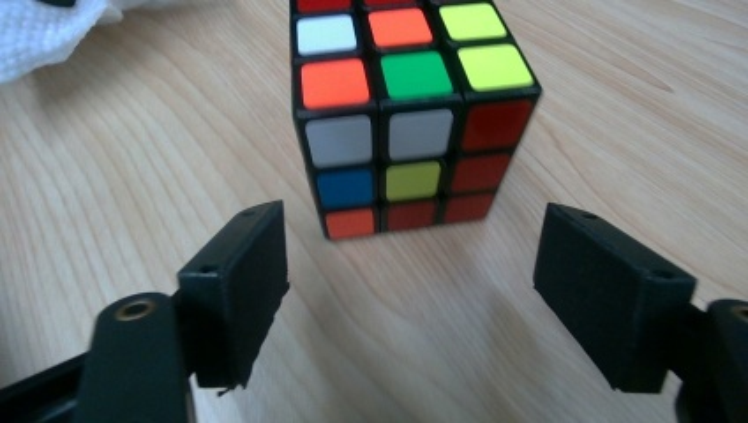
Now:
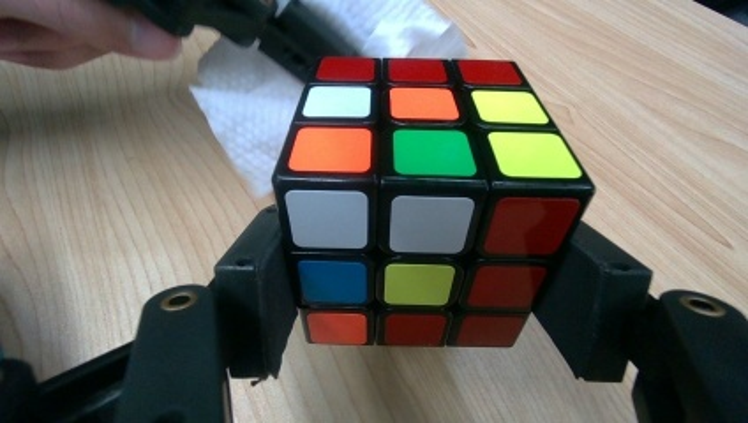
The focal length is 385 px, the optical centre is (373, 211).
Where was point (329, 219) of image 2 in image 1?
moved
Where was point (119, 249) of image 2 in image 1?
[28, 172]
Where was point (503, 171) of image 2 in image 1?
moved
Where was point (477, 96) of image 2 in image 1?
moved
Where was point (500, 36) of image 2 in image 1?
out of view
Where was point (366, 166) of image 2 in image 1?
moved
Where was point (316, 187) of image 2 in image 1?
moved
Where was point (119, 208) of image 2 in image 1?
[25, 134]
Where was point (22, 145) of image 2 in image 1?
out of view
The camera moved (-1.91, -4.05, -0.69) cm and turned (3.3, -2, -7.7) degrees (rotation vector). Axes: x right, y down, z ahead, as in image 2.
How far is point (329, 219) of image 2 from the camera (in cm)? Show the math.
In image 1: it moved, so can't triangulate
Depth by eye ≈ 6.6 cm
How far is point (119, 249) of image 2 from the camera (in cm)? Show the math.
In image 1: (28, 172)
Lens distortion: small
With the camera's turn undone = (28, 172) rotated by (-3.3, 2, 7.7) degrees = (60, 152)
Parallax in y = 152 - 249 = -97 px
Pixels from centre = 152 - 211 = -59 px
Depth = (focal length * move down - pixels from centre * move ahead) / parallax = (385 * (-4.05) - (-59) * (-0.69)) / (-97) = (-1559.25 - 40.71) / (-97) = -1599.96 / (-97) = 16.5 cm
